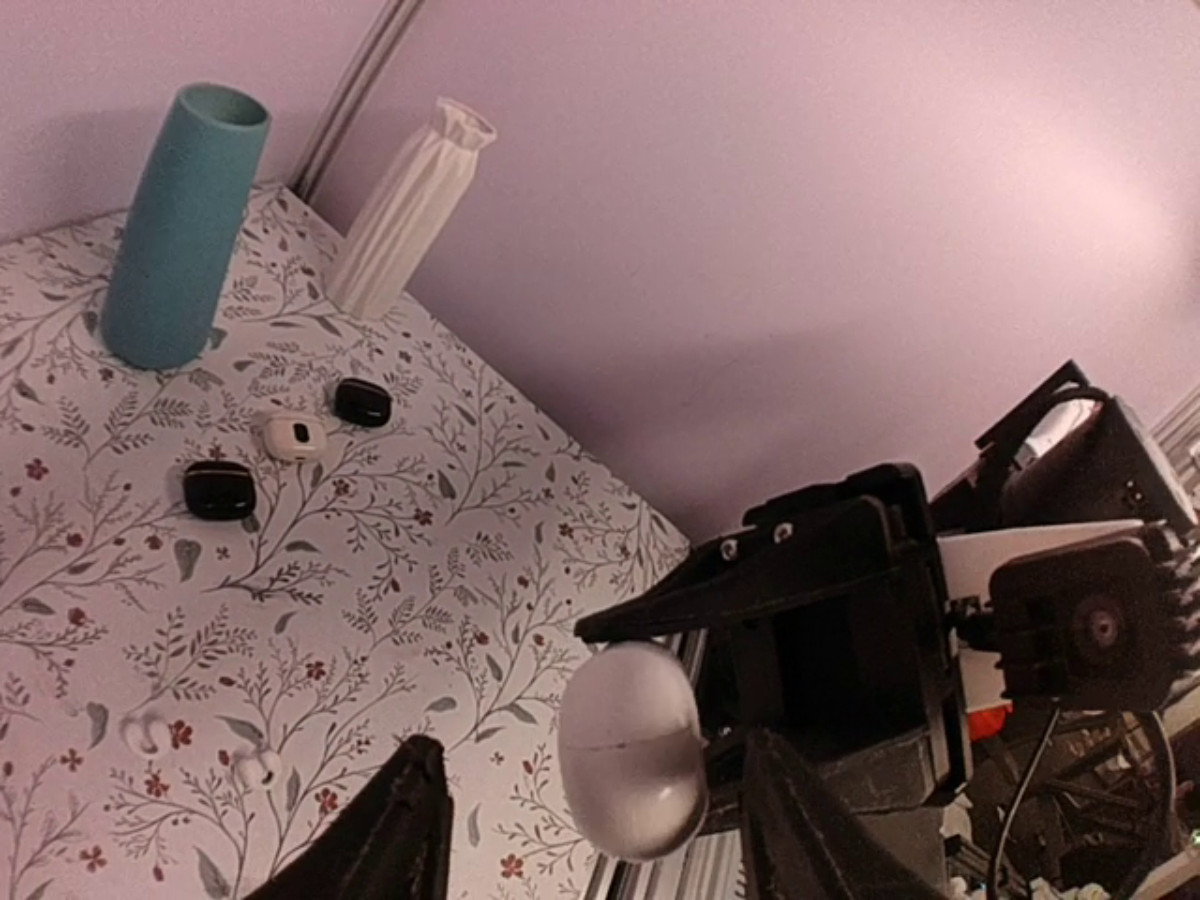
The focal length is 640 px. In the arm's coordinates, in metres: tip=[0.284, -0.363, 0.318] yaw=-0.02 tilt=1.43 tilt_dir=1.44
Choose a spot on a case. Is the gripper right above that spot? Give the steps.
Case: pixel (632, 752)
Spot straight below the gripper: (596, 764)
Offset right in the image: about 0.001 m
Offset up in the image: about -0.001 m
Image right, in the arm's axes = (cos(yaw), sin(yaw)) = (cos(-0.02), sin(-0.02)) = (1.000, -0.020)
Image up, in the arm's axes = (-sin(yaw), cos(yaw)) = (0.020, 1.000)
Move = offset right * image right + offset up * image up = 0.001 * (1.000, -0.020) + (-0.001) * (0.020, 1.000) = (0.001, -0.001) m
New position = tip + move = (0.284, -0.363) + (0.001, -0.001) = (0.285, -0.364) m
Length of the move = sqrt(0.001^2 + (-0.001)^2) = 0.001 m
Lined up (within 0.02 m)? 0.001 < 0.02, so yes
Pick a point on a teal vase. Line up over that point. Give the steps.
Teal vase: pixel (179, 225)
Spot straight below the gripper: (596, 764)
Offset right in the image: about -0.229 m
Offset up in the image: about 0.321 m
Image right, in the arm's axes = (cos(yaw), sin(yaw)) = (cos(-0.02), sin(-0.02)) = (1.000, -0.020)
Image up, in the arm's axes = (-sin(yaw), cos(yaw)) = (0.020, 1.000)
Move = offset right * image right + offset up * image up = -0.229 * (1.000, -0.020) + 0.321 * (0.020, 1.000) = (-0.223, 0.326) m
New position = tip + move = (0.284, -0.363) + (-0.223, 0.326) = (0.061, -0.037) m
Length of the move = sqrt((-0.223)^2 + 0.326^2) = 0.395 m
Lined up before the move (within 0.02 m)? 0.395 >= 0.02, so no
